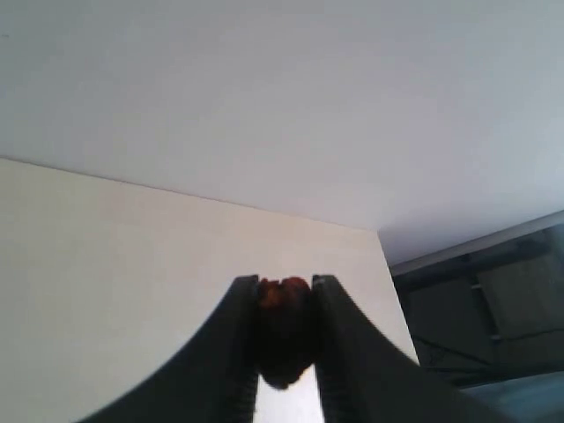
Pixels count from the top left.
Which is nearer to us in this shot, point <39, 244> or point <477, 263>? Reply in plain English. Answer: Of point <39, 244> and point <477, 263>, the lower depth value goes to point <39, 244>.
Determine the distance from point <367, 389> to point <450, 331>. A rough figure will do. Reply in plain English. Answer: The segment joining point <367, 389> and point <450, 331> has a length of 352 cm.
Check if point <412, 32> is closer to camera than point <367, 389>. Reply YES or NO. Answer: NO.
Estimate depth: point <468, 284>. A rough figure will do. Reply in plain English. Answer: Looking through the camera, point <468, 284> is about 353 cm away.
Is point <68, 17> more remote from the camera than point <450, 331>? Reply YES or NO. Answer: NO.
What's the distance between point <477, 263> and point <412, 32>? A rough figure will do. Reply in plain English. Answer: From point <477, 263> to point <412, 32> it is 213 cm.
